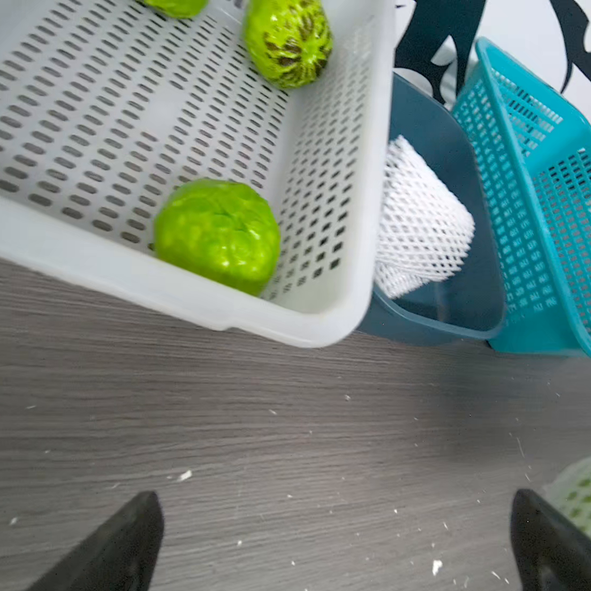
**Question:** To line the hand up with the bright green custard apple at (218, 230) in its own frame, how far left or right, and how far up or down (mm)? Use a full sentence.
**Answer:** To line the gripper up with the bright green custard apple at (218, 230) in its own frame, it should move 57 mm to the left and 38 mm up.

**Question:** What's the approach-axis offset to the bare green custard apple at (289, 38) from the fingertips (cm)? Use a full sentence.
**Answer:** The axial distance from the jaws to the bare green custard apple at (289, 38) is 28.7 cm.

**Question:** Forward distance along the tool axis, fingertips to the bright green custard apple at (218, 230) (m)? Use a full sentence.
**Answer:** The remaining forward travel before the fingers are even with the bright green custard apple at (218, 230) is 0.121 m.

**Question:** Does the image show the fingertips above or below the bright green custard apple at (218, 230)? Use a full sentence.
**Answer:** The fingertips appear below the bright green custard apple at (218, 230) in the image.

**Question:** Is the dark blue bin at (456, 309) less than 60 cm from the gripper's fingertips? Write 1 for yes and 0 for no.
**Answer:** 1

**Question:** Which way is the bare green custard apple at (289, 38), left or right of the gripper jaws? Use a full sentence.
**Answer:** Compared with the jaws, the bare green custard apple at (289, 38) is off to the left.

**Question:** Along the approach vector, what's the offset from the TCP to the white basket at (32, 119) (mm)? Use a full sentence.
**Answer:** Looking down the gripper's axis, the fingertips are behind the white basket at (32, 119) by 183 mm.

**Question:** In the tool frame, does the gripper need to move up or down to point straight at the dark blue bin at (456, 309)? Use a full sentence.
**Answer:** In the gripper's frame, pointing straight at the dark blue bin at (456, 309) requires the gripper to move down.

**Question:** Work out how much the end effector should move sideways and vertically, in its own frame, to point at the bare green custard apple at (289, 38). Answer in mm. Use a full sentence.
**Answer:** Aligning the claw with the bare green custard apple at (289, 38) in the gripper frame takes 31 mm to the left and 140 mm up.

